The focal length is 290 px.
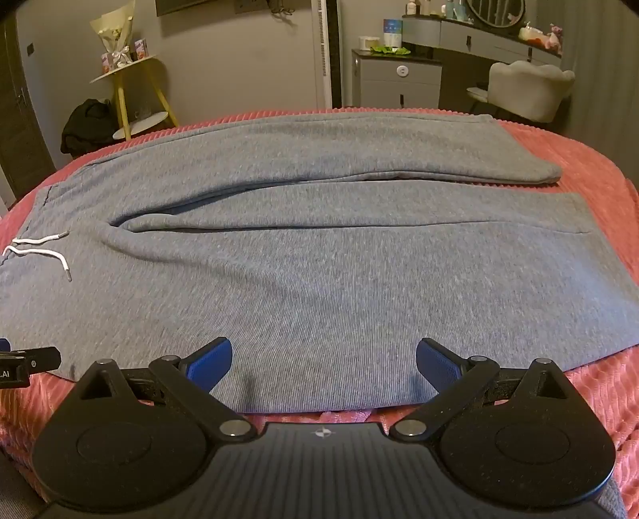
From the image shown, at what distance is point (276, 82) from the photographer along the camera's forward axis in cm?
153.6

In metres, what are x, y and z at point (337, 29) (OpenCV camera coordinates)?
(0.084, -1.185, 1.118)

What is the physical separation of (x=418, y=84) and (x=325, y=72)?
0.481m

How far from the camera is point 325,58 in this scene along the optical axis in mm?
1235

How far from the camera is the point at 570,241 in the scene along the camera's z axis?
0.249 metres

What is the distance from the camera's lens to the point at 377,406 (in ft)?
0.543

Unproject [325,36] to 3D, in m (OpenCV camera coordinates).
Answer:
(0.023, -1.158, 1.144)

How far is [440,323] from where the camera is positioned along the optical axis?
20.0 cm

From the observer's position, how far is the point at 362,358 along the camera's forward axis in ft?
0.609

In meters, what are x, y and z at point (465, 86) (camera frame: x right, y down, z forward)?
(0.739, -0.946, 1.191)

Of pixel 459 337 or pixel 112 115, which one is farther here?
pixel 112 115

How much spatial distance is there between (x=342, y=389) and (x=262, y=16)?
1886mm

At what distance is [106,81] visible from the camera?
4.259 feet

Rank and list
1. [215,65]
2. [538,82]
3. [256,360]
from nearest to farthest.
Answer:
[256,360], [538,82], [215,65]

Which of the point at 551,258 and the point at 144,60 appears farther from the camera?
the point at 144,60

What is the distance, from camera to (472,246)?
0.245m

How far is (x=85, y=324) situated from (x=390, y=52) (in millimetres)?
1581

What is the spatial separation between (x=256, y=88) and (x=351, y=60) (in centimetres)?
60.0

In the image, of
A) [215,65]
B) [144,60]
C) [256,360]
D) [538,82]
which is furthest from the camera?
[215,65]

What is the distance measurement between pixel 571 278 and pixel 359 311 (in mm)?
221

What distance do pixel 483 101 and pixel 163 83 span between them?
1866 mm

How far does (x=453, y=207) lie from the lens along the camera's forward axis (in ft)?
0.929

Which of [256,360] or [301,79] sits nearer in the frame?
[256,360]
